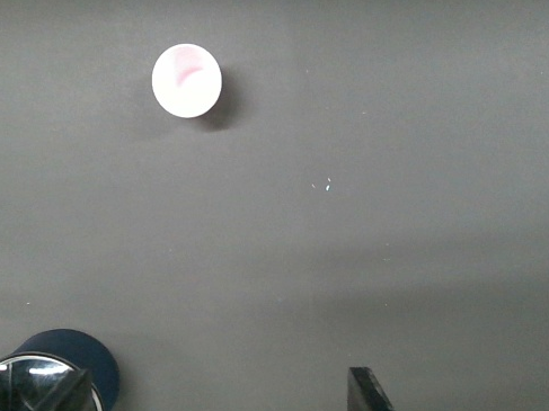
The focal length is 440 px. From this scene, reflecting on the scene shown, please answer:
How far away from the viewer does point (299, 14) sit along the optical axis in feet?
1.789

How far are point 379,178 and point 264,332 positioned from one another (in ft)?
0.861

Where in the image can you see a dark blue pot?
[71,363]

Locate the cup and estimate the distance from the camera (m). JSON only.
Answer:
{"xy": [185, 79], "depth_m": 0.506}

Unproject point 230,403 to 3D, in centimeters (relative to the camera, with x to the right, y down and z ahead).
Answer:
(-6.5, 29.1, 62.1)

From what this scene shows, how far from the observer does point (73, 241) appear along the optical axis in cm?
57.6

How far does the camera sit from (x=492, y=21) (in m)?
0.555

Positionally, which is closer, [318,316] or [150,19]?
[150,19]

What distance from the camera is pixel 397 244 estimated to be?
594mm

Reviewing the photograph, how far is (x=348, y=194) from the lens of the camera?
1.908 feet

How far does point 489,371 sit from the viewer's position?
2.053 feet

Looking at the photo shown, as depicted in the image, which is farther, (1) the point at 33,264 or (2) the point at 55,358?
(1) the point at 33,264

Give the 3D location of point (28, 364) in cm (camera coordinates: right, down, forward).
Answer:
(-31.7, 20.5, 53.1)

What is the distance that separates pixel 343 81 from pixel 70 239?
1.358 feet

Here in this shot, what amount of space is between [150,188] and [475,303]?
1.540 ft

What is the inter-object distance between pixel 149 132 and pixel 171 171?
5.7cm

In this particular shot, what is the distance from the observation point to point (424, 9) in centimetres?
55.0

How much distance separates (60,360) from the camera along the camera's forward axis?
530 mm
